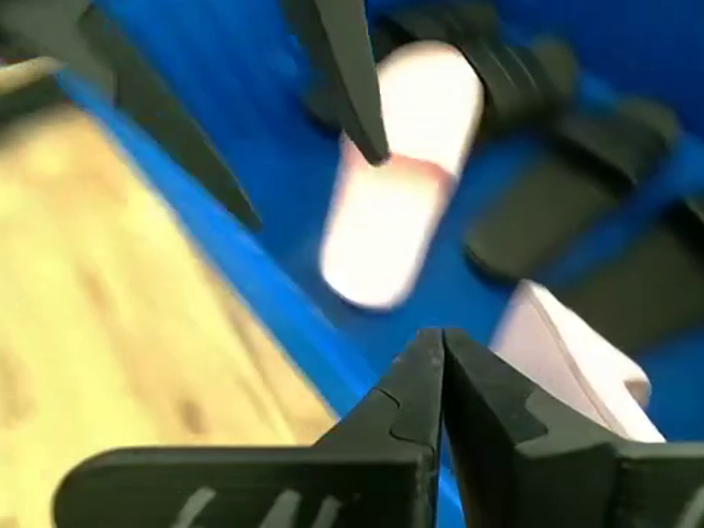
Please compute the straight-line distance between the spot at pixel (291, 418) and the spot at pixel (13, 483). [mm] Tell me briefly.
Straight-line distance, the spot at pixel (291, 418) to the spot at pixel (13, 483): 229mm.

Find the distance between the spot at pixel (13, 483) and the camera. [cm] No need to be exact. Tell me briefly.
Measured from the camera, the spot at pixel (13, 483) is 41cm away.

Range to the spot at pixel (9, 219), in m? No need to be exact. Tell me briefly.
From the lens, the spot at pixel (9, 219) is about 0.53m away.

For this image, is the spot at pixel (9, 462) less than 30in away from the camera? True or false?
true

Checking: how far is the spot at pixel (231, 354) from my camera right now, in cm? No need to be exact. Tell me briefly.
The spot at pixel (231, 354) appears at a camera distance of 44cm.

